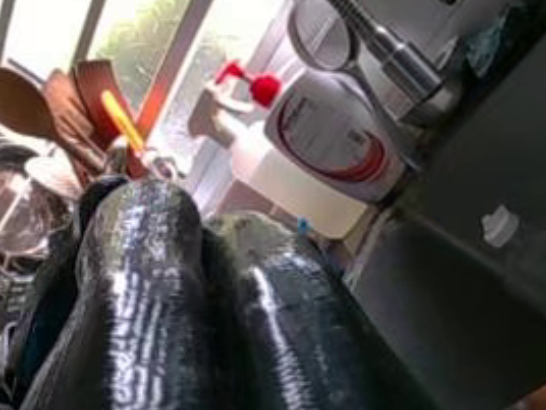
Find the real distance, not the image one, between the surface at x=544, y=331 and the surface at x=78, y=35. 60.4 cm
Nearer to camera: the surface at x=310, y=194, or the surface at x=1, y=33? the surface at x=310, y=194
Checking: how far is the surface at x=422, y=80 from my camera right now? 51.2 cm
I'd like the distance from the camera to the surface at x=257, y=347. 6.7 cm
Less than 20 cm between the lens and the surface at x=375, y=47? no
